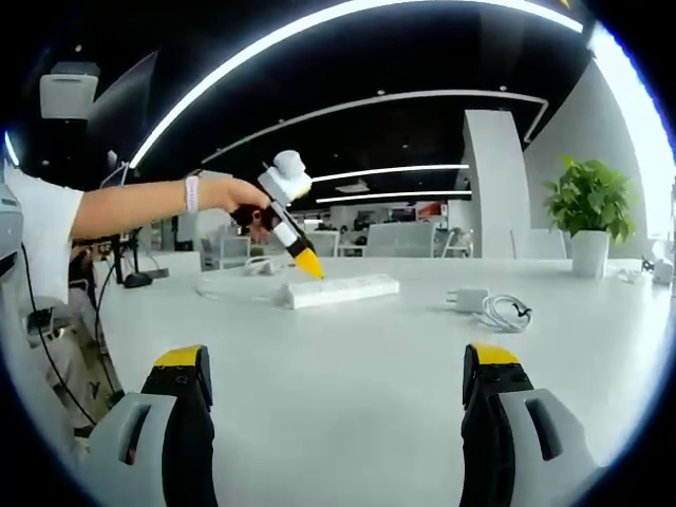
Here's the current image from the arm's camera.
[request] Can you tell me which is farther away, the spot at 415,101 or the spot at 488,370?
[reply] the spot at 415,101
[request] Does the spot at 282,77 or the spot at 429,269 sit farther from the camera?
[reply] the spot at 282,77
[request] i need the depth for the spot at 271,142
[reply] roughly 12.1 ft
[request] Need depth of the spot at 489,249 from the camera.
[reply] roughly 7.3 ft
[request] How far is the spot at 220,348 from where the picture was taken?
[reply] roughly 0.6 ft
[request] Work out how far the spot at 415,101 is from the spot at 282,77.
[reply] roughly 5.9 ft
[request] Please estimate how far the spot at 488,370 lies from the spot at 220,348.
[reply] roughly 0.7 ft
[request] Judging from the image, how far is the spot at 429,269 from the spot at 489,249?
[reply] roughly 7.0 ft
